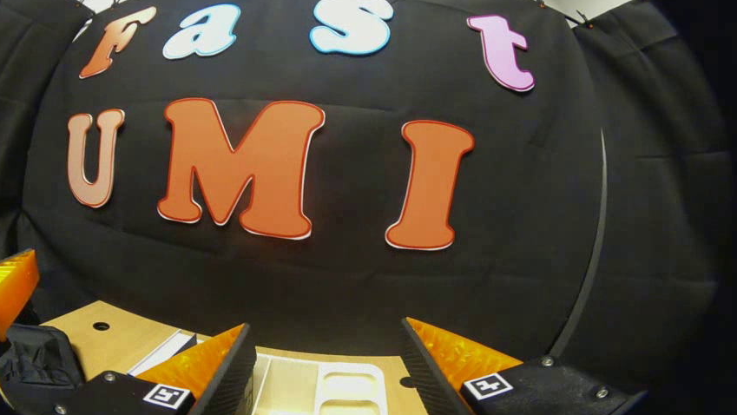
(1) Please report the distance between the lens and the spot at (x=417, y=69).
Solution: 53.7 centimeters
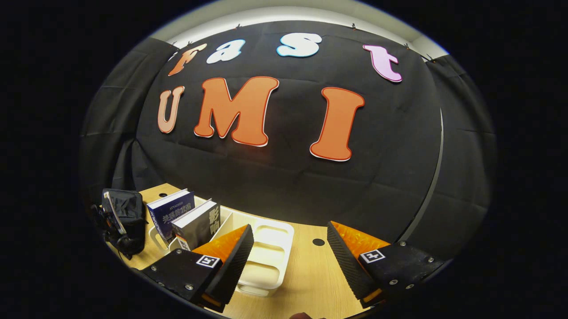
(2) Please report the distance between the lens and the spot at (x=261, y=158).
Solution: 54.1 centimeters
